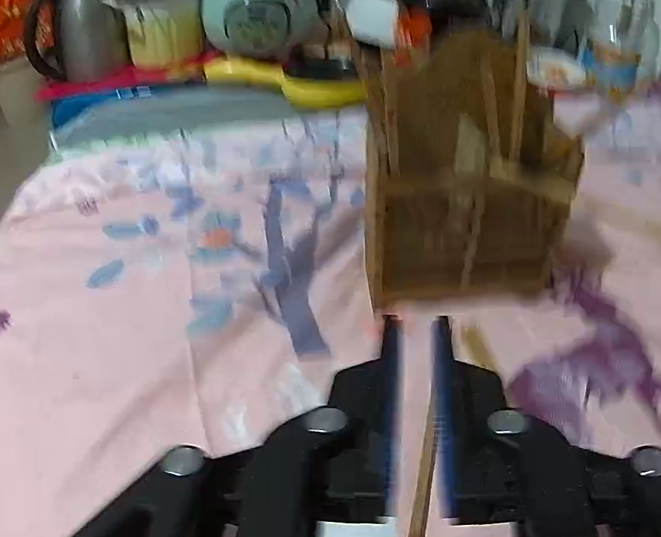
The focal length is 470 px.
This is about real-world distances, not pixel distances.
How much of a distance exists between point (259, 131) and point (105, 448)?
416 millimetres

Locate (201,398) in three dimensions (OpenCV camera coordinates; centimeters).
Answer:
(-8.7, 8.6, 29.3)

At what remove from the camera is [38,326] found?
33.5 centimetres

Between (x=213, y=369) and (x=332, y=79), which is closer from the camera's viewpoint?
(x=213, y=369)

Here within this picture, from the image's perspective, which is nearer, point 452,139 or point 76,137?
point 452,139

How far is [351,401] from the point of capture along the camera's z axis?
0.094 metres

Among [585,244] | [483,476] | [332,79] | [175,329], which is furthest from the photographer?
[332,79]

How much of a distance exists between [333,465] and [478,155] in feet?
0.837

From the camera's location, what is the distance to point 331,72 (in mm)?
667

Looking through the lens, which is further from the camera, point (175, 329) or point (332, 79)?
point (332, 79)

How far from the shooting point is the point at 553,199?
299 millimetres

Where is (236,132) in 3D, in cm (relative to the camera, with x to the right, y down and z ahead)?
(-12.2, -16.6, 56.2)

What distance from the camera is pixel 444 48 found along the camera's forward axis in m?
0.286

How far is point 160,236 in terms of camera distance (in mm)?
422

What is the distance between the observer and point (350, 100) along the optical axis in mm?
627

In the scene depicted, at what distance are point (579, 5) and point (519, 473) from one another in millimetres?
1034

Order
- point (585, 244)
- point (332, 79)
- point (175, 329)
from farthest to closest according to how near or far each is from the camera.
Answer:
point (332, 79) > point (585, 244) > point (175, 329)

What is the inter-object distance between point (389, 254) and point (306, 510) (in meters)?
0.264

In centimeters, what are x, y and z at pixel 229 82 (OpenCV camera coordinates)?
(-17.6, -29.8, 71.3)

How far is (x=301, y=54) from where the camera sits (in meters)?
0.791

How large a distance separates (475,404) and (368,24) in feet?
2.652

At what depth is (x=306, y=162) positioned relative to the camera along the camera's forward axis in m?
0.513

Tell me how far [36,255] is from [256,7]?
0.538 m
